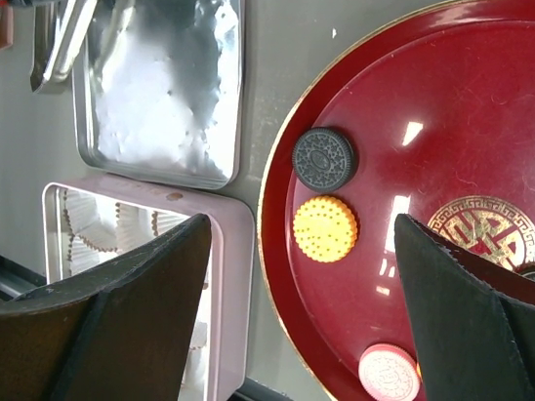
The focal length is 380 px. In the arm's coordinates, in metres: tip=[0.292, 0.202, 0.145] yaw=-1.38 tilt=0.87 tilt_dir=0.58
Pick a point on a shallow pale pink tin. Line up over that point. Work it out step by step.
Shallow pale pink tin: at (234, 303)
Spot straight below the gripper: (378, 184)
Error right in the image ≈ -0.108 m
Error up in the image ≈ -0.099 m
Image right, in the arm's axes = (cos(yaw), sin(yaw)) = (cos(-1.38), sin(-1.38)) = (0.190, -0.982)
Image up, in the arm's axes = (-sin(yaw), cos(yaw)) = (0.982, 0.190)
Move = error right × image right + error up × image up = -0.108 × (0.190, -0.982) + (-0.099) × (0.982, 0.190) = (-0.118, 0.087) m
Target = tip + move = (0.292, 0.202) + (-0.118, 0.087) = (0.174, 0.289) m
Distance to move = √((-0.118)² + 0.087²) = 0.147 m
Lined up before moving (within 0.02 m)? 0.147 ≥ 0.02, so no
